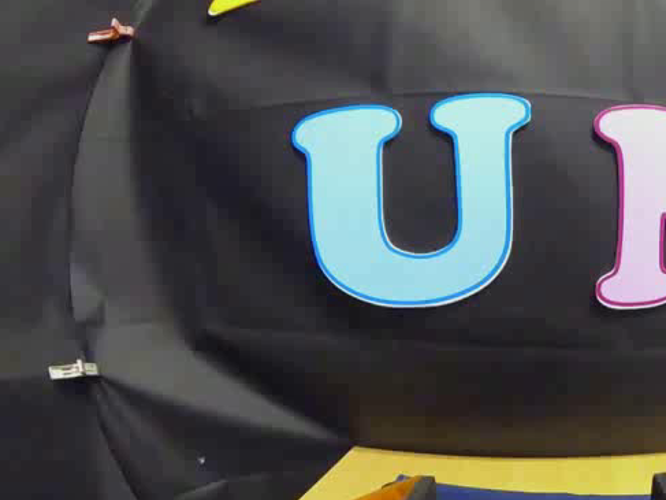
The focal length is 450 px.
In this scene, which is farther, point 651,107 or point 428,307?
point 428,307

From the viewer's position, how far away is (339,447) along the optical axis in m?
0.788

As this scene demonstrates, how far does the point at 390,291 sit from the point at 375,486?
1.264 feet

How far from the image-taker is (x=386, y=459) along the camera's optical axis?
2.423 ft

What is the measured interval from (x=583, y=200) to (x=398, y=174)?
255 millimetres

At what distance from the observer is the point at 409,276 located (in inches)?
24.00

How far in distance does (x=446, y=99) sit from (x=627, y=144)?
0.254 metres

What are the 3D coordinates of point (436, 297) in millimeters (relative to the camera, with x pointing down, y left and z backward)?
(76, -145, -599)

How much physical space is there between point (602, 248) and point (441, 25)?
1.411 ft

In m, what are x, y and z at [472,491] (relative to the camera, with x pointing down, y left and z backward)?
(0.429, -0.179, -0.570)

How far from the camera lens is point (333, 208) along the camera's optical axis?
2.106 ft

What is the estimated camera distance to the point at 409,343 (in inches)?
25.37

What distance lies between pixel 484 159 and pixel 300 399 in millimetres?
559

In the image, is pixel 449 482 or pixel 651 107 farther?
pixel 449 482

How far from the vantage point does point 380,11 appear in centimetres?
57.6

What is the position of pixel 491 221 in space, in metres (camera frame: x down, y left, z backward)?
(-0.045, -0.208, -0.550)

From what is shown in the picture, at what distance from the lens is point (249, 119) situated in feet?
2.252

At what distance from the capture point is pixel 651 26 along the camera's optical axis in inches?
16.51

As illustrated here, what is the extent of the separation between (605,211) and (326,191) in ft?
1.294

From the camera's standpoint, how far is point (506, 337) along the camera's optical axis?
57.7 centimetres
